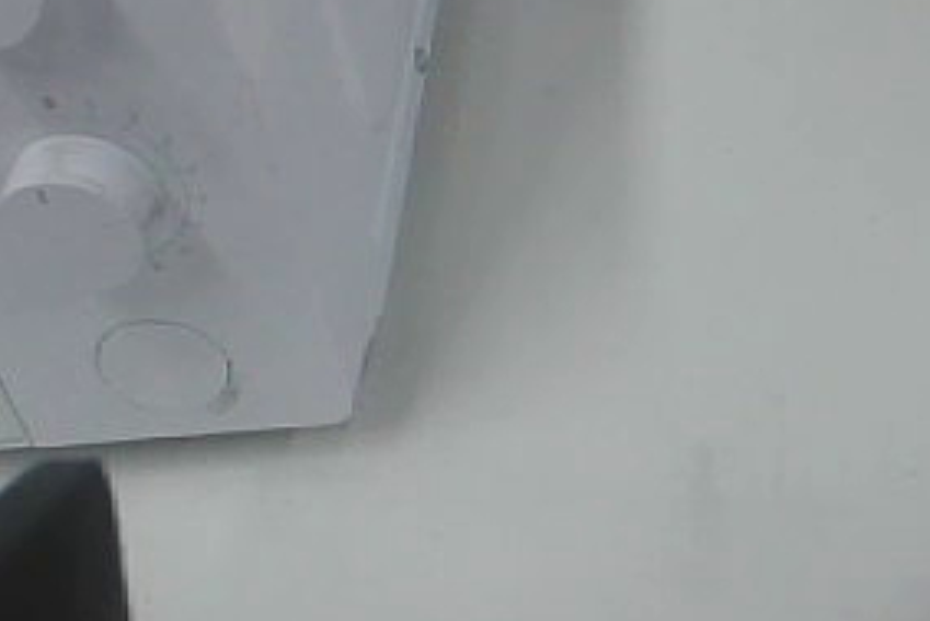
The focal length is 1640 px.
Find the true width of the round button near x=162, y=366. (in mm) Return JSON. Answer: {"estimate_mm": 36}
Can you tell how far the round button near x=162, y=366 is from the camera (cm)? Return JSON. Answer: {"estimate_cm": 44.8}
